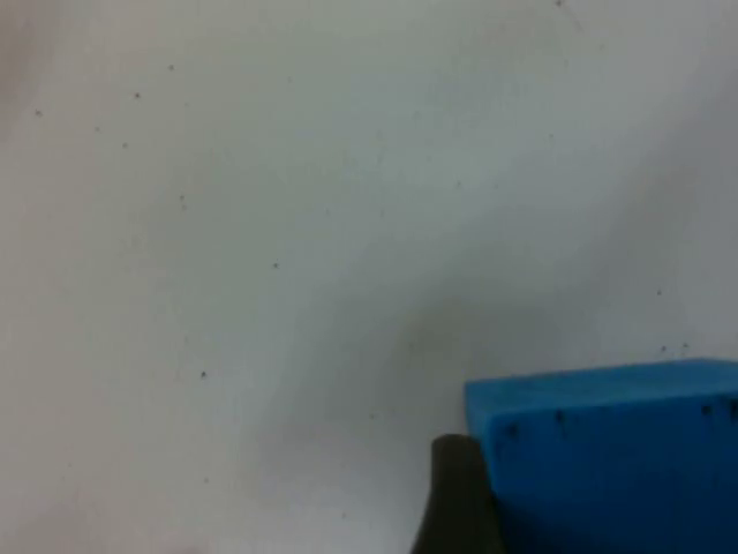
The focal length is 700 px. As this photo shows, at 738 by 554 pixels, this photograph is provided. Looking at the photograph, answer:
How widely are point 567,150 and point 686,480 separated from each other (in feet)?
0.24

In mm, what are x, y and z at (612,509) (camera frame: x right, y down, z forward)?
(33, 29, 96)

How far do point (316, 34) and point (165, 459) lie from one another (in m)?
0.10

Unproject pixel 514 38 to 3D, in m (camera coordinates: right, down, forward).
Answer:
(0.031, -0.054, 0.147)

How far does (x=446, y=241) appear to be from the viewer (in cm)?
14.7

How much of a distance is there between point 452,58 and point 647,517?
9.8cm

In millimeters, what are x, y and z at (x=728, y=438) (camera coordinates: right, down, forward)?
(48, 19, 94)

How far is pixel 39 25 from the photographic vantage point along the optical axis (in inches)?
6.15

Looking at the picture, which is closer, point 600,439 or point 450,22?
point 600,439

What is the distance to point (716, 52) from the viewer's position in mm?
143

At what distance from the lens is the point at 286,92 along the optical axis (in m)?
0.15

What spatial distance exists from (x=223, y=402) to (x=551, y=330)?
0.231 feet

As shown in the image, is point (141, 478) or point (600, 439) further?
point (141, 478)

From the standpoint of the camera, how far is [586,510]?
9.6 centimetres

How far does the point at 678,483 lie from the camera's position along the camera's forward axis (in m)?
0.10

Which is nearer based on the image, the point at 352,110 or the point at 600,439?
the point at 600,439

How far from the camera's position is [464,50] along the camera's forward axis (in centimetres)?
14.8

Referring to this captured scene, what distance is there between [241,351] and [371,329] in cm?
2.8

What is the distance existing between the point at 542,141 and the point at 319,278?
0.178 ft

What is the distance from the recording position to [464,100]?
147mm

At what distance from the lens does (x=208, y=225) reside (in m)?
0.15
